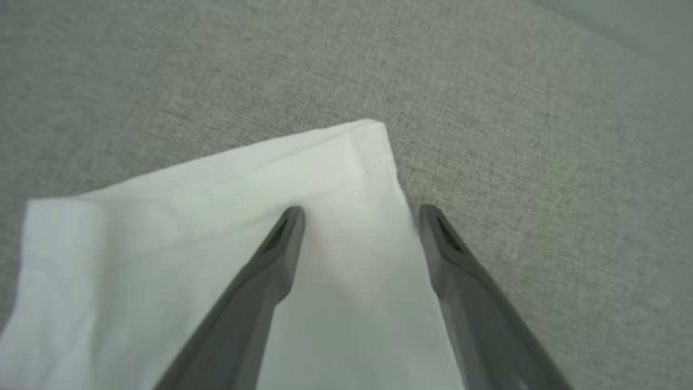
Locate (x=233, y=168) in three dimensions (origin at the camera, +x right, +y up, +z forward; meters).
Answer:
(-0.045, 0.011, 0.115)

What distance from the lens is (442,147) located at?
0.130m

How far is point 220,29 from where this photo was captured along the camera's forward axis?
0.124 m

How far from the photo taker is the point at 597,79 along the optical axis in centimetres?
15.3

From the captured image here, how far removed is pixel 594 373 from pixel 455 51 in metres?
0.167

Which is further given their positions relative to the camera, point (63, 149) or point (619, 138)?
point (619, 138)

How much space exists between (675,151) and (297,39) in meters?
0.215

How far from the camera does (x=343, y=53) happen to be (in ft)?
0.428

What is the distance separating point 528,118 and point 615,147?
5.3 cm

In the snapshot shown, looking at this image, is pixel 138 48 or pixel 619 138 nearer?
pixel 138 48

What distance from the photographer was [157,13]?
4.77 inches

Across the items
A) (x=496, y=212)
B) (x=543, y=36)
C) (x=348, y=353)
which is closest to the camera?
(x=348, y=353)

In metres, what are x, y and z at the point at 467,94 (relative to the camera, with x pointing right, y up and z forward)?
(0.058, 0.048, 0.137)

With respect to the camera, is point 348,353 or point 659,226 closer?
point 348,353

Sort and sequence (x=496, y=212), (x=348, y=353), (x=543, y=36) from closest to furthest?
1. (x=348, y=353)
2. (x=496, y=212)
3. (x=543, y=36)

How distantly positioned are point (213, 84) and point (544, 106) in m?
0.158

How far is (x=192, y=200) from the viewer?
10.9 centimetres

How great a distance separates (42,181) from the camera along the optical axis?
4.22 inches

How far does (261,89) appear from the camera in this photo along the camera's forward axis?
0.122 m

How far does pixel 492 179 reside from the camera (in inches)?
5.14

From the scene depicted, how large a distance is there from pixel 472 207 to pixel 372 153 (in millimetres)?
51

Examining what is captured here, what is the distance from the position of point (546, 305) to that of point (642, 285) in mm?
57

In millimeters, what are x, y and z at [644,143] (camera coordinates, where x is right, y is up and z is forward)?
(163, 28, 150)
